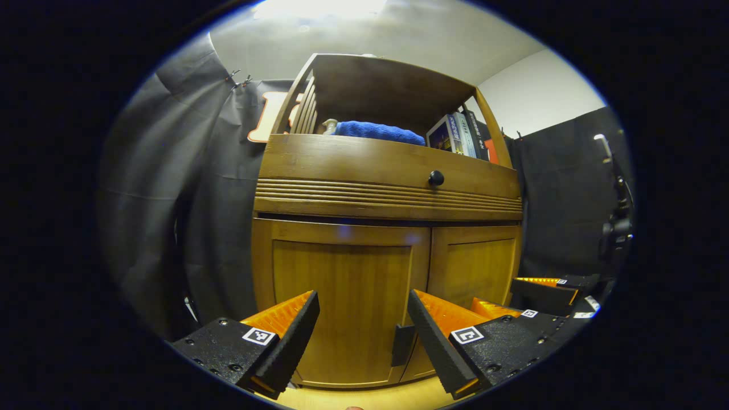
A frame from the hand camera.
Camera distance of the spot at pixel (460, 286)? 27.8 centimetres.
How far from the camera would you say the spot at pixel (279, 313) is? 9.5 centimetres.
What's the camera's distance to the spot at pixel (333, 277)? 24.2 centimetres.
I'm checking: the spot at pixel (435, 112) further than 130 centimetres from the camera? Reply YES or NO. NO.
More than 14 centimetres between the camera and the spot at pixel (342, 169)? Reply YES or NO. YES.
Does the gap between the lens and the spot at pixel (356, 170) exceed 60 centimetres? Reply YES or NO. NO.
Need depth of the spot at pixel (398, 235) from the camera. 26.4 centimetres.
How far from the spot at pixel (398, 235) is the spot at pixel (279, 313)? 20.4 centimetres.
